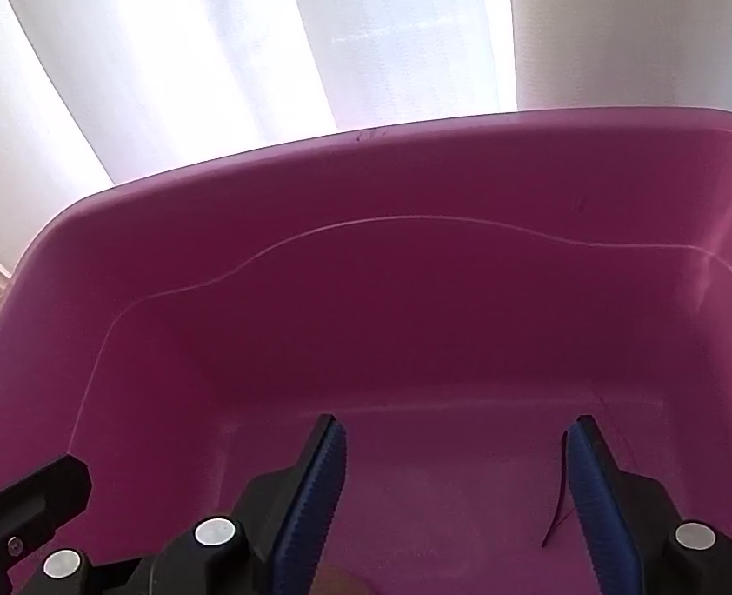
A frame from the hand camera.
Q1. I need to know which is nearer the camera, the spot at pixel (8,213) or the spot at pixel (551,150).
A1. the spot at pixel (551,150)

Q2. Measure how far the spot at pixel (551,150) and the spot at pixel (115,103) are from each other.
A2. 216 mm

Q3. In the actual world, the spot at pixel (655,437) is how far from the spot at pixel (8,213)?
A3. 430 mm

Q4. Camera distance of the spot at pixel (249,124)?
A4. 278 mm

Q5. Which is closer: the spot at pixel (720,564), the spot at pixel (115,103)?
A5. the spot at pixel (720,564)

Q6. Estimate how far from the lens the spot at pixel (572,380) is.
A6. 288 mm

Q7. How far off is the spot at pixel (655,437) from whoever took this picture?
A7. 265 mm

